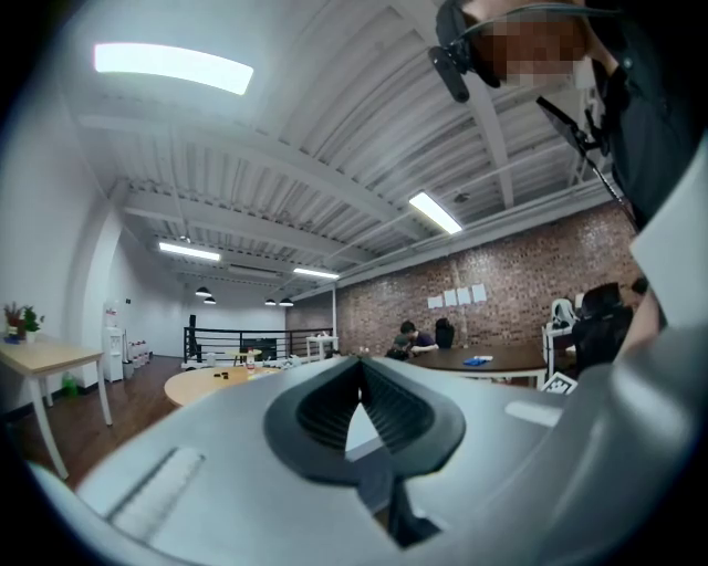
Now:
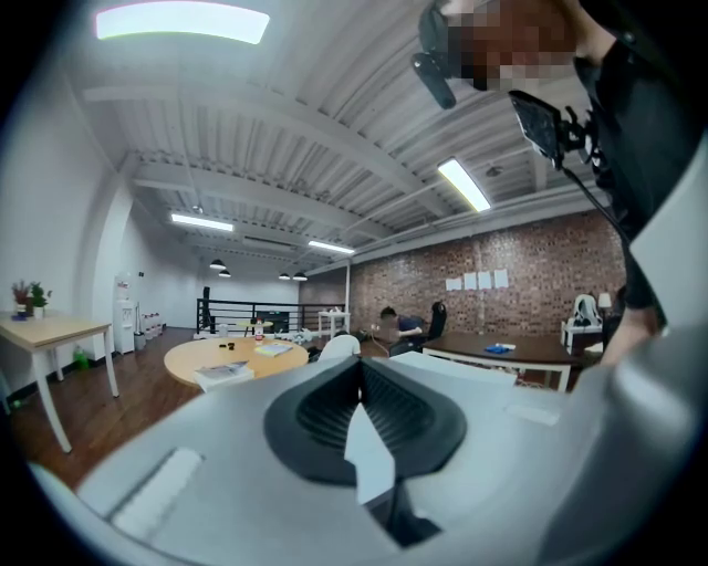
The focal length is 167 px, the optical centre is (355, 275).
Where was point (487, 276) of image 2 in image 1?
[465, 292]
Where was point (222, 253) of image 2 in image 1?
[208, 280]
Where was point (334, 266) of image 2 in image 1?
[320, 291]
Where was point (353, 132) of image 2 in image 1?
[332, 169]
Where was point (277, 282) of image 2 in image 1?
[263, 308]
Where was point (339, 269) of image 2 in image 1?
[324, 293]
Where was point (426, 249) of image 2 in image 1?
[407, 270]
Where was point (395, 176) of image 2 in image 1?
[372, 207]
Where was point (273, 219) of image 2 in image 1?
[259, 248]
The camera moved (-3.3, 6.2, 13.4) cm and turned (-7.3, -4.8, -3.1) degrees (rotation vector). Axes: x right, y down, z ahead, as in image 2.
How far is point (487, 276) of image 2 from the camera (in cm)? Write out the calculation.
Same point in image 1: (465, 292)
Lens distortion: too large to triangulate
Depth: about 243.1 cm
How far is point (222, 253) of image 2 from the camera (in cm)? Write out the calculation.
Same point in image 1: (208, 280)
Lens distortion: too large to triangulate
Depth: about 415.8 cm
